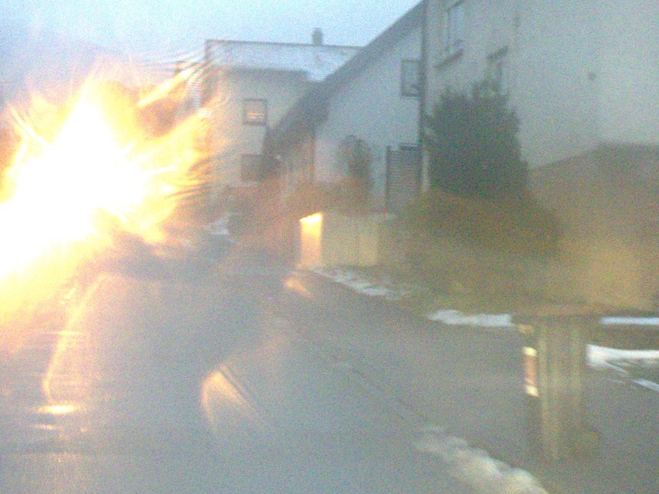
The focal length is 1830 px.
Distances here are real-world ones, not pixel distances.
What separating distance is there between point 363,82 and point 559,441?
49787mm

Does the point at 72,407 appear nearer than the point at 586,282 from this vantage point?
Yes

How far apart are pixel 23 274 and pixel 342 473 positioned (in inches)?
1092

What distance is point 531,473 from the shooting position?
10631mm

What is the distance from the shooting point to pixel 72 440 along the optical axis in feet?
40.8

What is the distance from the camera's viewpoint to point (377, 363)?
65.9 ft

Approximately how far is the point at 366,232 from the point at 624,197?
17.4 meters

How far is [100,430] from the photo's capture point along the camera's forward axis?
43.8ft

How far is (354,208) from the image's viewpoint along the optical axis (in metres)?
43.5

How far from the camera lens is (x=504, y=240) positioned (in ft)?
87.0

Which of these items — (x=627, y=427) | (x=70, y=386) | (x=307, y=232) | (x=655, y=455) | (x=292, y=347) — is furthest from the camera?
(x=307, y=232)

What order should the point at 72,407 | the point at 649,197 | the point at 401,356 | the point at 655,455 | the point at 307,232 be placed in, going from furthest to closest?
the point at 307,232 > the point at 649,197 > the point at 401,356 > the point at 72,407 > the point at 655,455

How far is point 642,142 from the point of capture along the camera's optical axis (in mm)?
26383

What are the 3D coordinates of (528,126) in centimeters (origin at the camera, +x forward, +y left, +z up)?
(2686, -291, 176)

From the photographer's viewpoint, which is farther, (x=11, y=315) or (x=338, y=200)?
(x=338, y=200)

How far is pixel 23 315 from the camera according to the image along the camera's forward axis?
1049 inches

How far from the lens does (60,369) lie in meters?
18.3

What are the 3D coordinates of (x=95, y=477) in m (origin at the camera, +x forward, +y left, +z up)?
(11.08, 1.40, -1.38)

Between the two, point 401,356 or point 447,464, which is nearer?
point 447,464

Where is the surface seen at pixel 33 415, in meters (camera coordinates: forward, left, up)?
(14.09, 2.26, -1.27)

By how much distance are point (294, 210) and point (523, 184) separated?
34.4m

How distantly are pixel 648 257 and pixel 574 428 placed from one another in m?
15.5

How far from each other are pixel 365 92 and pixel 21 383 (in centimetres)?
4438
